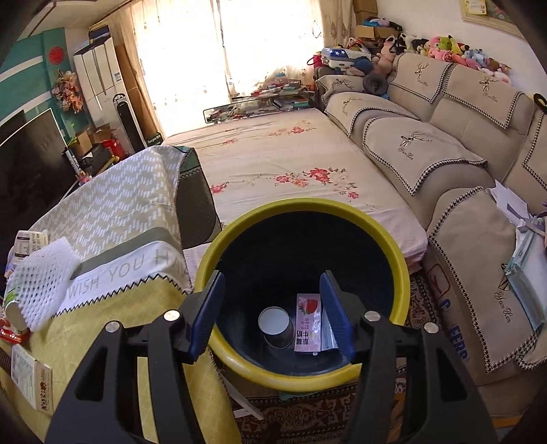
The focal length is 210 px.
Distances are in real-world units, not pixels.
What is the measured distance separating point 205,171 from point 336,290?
1.389 meters

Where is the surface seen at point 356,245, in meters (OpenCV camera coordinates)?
(0.114, 0.030, 0.266)

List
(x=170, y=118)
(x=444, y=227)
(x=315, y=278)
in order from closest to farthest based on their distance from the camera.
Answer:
(x=315, y=278) < (x=444, y=227) < (x=170, y=118)

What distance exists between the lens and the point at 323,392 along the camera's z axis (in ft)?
1.857

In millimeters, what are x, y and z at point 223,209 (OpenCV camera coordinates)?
(-241, -67, 1034)

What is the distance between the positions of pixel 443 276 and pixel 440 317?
0.203m

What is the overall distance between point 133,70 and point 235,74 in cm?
137.2

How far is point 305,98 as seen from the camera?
2.069 meters

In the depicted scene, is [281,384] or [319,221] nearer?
[281,384]

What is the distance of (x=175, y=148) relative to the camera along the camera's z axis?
40.3 cm

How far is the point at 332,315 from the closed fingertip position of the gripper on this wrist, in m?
0.048

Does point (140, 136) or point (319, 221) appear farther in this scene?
point (140, 136)

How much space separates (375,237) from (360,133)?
124.3cm

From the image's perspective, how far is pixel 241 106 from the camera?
2.137 m

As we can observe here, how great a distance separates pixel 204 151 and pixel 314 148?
0.877 m

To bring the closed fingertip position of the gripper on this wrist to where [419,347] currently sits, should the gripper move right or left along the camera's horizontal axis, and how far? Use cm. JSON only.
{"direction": "right", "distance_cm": 5.5}

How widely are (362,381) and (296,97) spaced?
2.510m

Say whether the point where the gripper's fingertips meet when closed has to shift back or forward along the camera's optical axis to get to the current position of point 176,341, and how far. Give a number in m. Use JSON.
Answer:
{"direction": "back", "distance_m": 0.066}

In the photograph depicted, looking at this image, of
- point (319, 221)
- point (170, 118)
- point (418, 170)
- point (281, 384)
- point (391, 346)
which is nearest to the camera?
point (391, 346)

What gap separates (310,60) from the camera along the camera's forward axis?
1.922 m

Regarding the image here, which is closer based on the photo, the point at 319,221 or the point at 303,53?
the point at 319,221

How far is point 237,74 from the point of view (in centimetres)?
206.3

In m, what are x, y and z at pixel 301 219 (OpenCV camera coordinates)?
(0.041, -0.005, 0.290)

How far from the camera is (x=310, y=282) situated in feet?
1.229

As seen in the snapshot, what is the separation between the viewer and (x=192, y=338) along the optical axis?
0.220ft

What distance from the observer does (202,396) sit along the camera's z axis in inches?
4.54

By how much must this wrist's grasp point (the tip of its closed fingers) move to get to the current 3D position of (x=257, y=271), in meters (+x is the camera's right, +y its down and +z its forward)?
(-0.023, 0.036, 0.186)
